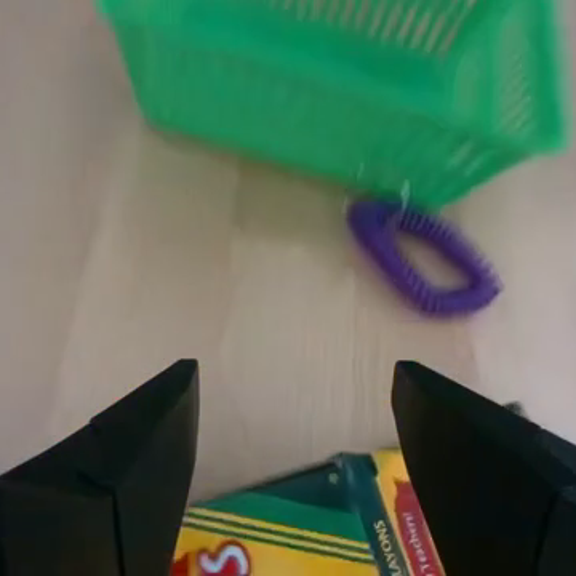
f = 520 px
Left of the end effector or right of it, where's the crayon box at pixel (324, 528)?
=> right
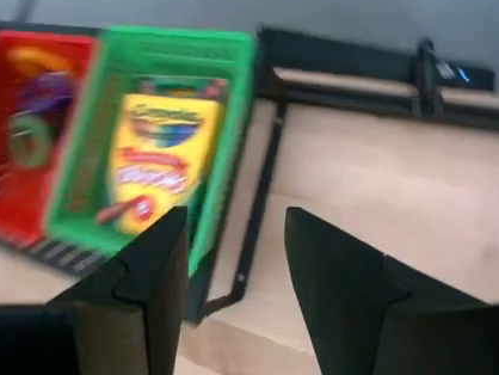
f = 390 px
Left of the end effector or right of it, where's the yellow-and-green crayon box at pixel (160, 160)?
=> left
